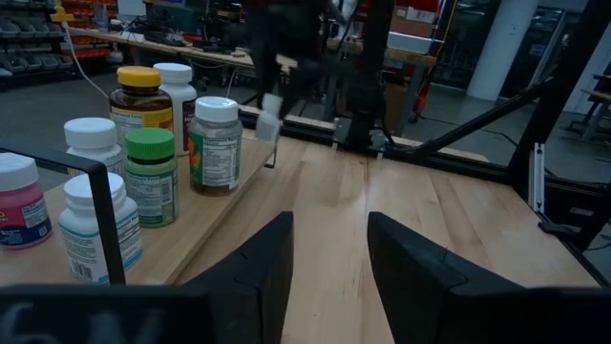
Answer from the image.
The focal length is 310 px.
The camera's distance to the spot at pixel x=514, y=68 comes out to 4.987 m.
distance from the spot at pixel x=128, y=207 to the spot at pixel x=377, y=96 is roughly 0.541 m
Of the spot at pixel x=243, y=247 and the spot at pixel x=412, y=52, the more distant from the viewpoint is the spot at pixel x=412, y=52.
From the lens, the spot at pixel x=377, y=96 is about 0.663 m away.
